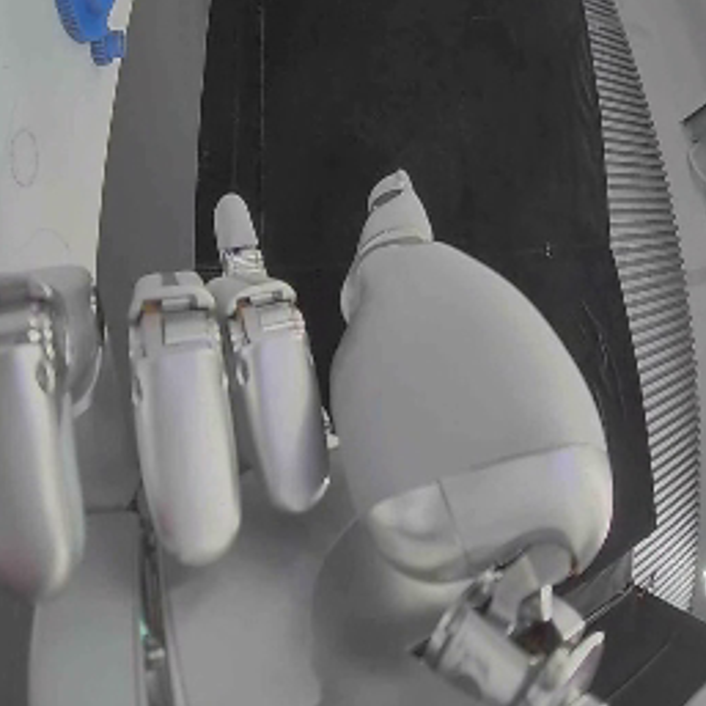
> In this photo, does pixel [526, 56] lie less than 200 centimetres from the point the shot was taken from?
Yes.
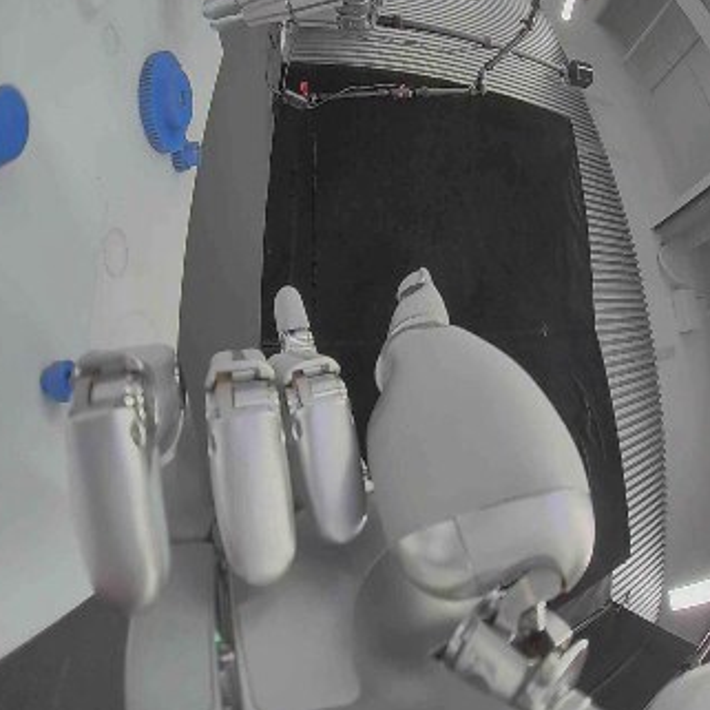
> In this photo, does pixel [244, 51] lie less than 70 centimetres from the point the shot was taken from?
Yes.
